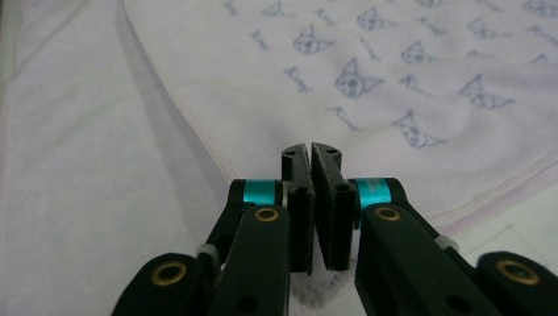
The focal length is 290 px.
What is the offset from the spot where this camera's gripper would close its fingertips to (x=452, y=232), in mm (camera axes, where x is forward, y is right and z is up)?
(23, 74, -29)

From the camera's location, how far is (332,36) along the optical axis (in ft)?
0.710

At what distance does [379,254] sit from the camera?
0.062 metres

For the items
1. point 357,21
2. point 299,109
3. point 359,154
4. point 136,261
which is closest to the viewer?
point 136,261

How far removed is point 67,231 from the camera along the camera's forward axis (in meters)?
0.149

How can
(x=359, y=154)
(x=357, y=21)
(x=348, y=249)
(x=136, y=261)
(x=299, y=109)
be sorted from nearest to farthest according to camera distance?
(x=348, y=249), (x=136, y=261), (x=359, y=154), (x=299, y=109), (x=357, y=21)

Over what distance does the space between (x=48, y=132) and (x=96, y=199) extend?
7.3 cm

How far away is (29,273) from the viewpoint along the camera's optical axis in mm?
138

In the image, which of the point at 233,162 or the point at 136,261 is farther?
the point at 233,162

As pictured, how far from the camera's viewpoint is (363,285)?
2.86 inches

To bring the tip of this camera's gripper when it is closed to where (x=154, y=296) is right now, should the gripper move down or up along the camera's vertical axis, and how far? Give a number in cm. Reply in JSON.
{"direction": "down", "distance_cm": 1.8}

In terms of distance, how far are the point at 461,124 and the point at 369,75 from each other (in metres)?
0.065

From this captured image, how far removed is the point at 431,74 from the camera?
0.195 metres

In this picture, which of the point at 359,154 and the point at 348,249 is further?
the point at 359,154

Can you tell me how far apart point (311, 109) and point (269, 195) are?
4.24 inches

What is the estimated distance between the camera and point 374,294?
6.7cm

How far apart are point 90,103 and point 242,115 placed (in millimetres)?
115

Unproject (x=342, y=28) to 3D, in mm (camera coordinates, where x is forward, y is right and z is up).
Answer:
(227, 51, 103)

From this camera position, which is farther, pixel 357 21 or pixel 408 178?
pixel 357 21

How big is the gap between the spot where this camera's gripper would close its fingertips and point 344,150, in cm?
5.9

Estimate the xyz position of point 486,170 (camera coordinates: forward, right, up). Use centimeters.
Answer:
(15.7, 11.4, -0.7)

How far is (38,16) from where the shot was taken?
274 mm

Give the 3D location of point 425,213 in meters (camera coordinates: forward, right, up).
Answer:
(0.132, 0.068, -0.026)

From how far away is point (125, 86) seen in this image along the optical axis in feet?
0.691

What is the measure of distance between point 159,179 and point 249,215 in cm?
11.1

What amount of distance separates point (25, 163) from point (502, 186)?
277mm

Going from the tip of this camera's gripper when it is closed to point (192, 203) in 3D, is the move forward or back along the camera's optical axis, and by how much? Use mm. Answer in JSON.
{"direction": "forward", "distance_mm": 42}
